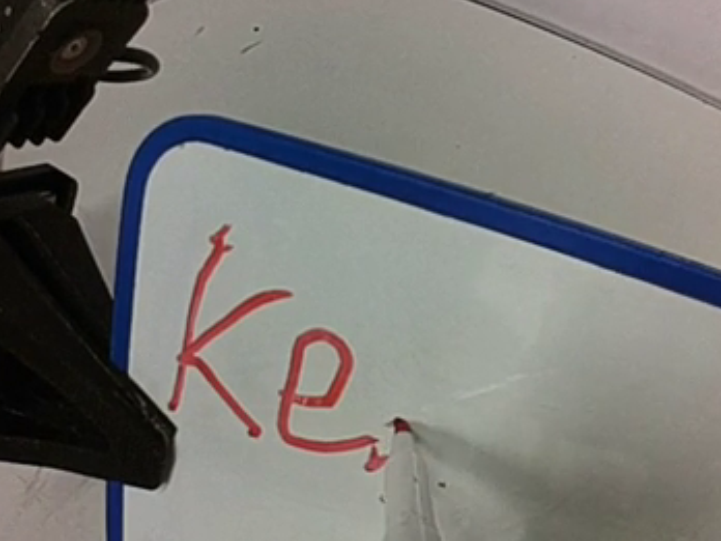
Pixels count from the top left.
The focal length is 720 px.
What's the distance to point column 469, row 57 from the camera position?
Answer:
Approx. 0.551 m
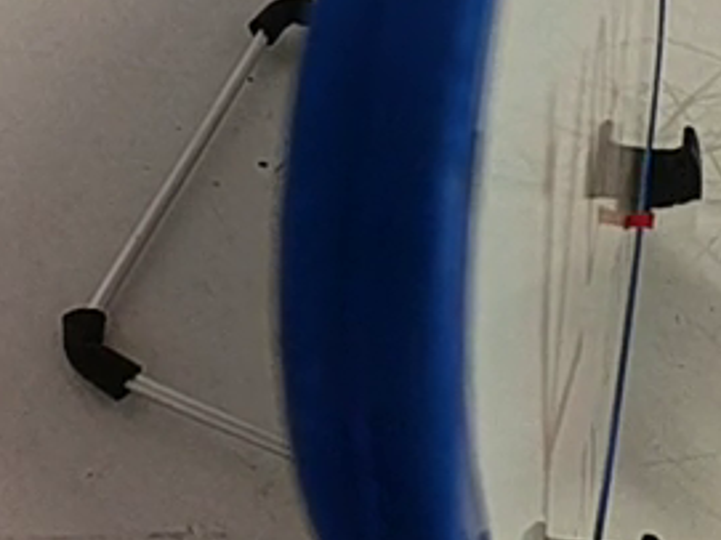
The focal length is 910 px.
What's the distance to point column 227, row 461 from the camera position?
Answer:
Approx. 0.233 m
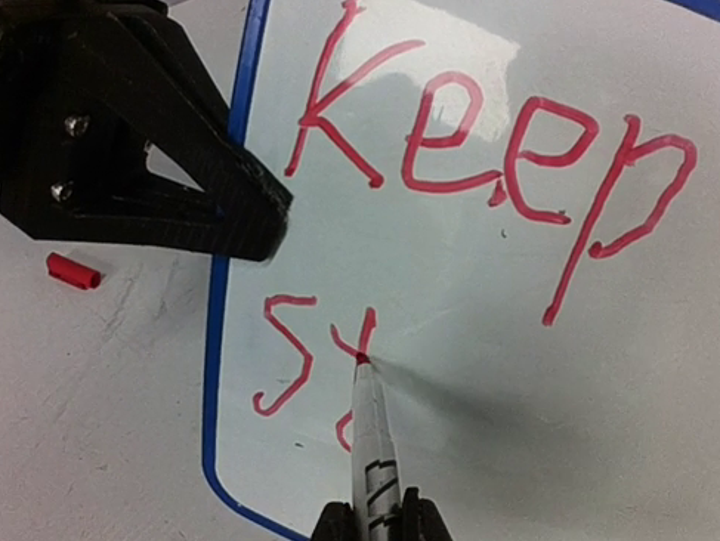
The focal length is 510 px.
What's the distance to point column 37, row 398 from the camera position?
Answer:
Approx. 0.237 m
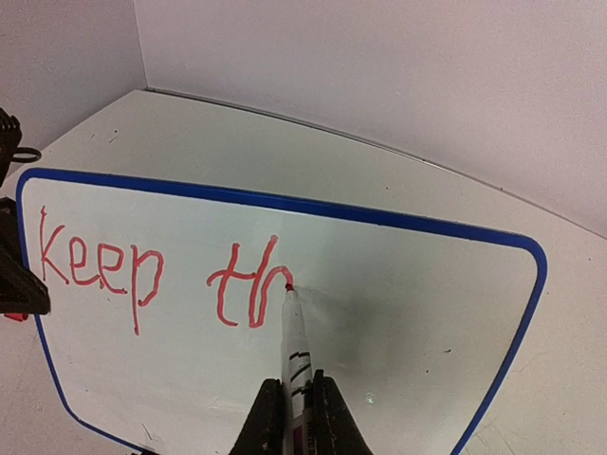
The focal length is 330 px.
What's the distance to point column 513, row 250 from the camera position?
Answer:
Approx. 0.125 m
